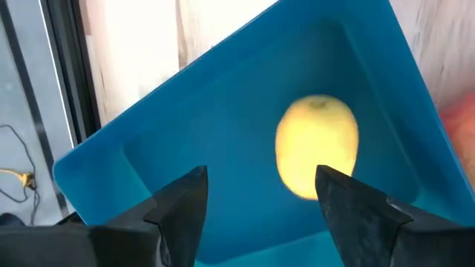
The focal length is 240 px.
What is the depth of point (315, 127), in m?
0.16
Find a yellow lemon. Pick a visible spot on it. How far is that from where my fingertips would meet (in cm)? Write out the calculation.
Where the fingertips would meet: pixel (262, 177), depth ≈ 11.0 cm
Yellow lemon: pixel (317, 128), depth ≈ 16.1 cm
Forward = object depth - fingertip depth = 16.1 - 11.0 = 5.1 cm
Right of the fingertips ≈ 4.2 cm
Down from the fingertips ≈ -2.4 cm
Distance = √(forward² + right² + down²) = √(5.1² + 4.2² + (-2.4)²) = 7.0 cm
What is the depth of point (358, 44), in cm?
17.0
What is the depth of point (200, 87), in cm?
20.3
